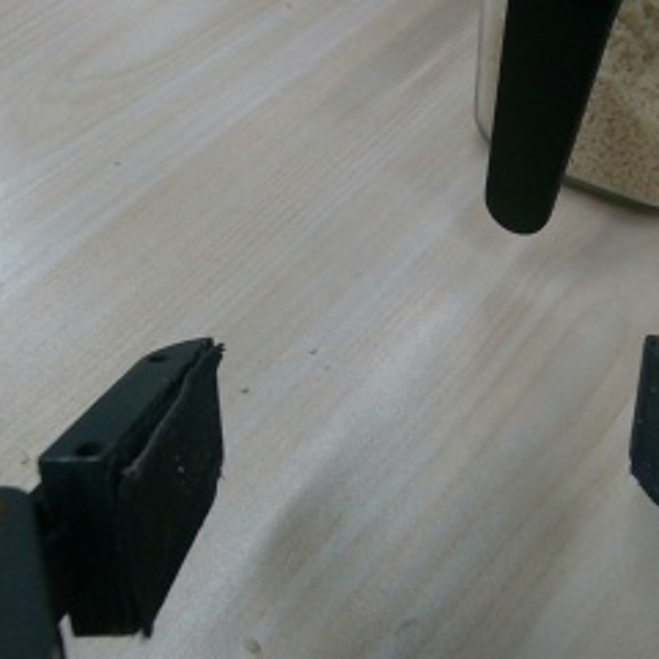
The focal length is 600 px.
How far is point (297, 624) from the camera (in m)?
0.11
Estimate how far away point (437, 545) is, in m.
0.12
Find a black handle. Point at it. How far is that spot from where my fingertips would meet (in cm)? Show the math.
Where the fingertips would meet: at (435, 363), depth ≈ 11.2 cm
Black handle: at (558, 31), depth ≈ 10.0 cm
Forward = object depth − fingertip depth = 10.0 − 11.2 = -1.2 cm
Right of the fingertips ≈ 2.0 cm
Down from the fingertips ≈ -5.7 cm
Total distance = √(forward² + right² + down²) = √((-1.2)² + 2.0² + (-5.7)²) = 6.2 cm
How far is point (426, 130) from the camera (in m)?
0.18
